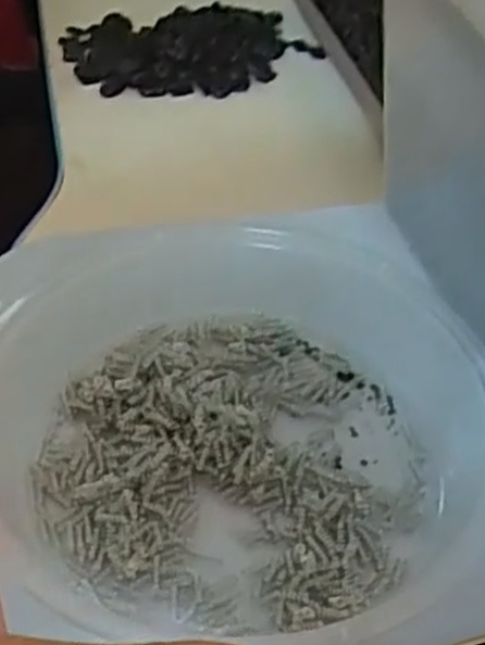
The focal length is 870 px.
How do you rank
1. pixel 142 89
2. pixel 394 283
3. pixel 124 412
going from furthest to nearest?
pixel 142 89, pixel 394 283, pixel 124 412

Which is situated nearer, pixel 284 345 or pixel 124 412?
pixel 124 412

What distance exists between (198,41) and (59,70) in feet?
0.38

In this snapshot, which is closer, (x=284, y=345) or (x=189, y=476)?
(x=189, y=476)

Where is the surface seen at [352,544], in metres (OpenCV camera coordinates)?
(0.039, 0.079, 0.305)

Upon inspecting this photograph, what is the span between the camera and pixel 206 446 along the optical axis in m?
0.32

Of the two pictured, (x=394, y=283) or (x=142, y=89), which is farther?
(x=142, y=89)

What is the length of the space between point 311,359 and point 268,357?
0.065 ft

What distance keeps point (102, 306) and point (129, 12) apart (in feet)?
1.49

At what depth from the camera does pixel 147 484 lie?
31.4 centimetres

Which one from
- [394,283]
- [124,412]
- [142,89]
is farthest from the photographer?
[142,89]

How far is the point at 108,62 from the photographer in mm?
691

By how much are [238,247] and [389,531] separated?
13.6 centimetres

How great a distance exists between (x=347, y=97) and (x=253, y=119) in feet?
0.25

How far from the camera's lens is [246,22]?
2.358 feet

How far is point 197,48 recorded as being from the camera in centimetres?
68.8

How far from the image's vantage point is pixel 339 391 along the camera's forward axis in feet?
1.19

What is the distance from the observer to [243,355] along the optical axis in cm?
36.5

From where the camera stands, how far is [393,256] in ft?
1.21

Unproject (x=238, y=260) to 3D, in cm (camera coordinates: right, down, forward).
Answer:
(-0.2, -2.7, 37.6)

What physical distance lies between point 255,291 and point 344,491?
0.334 ft

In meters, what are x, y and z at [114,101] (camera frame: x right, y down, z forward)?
(-0.098, -0.169, 0.679)

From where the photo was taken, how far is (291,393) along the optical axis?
14.03 inches
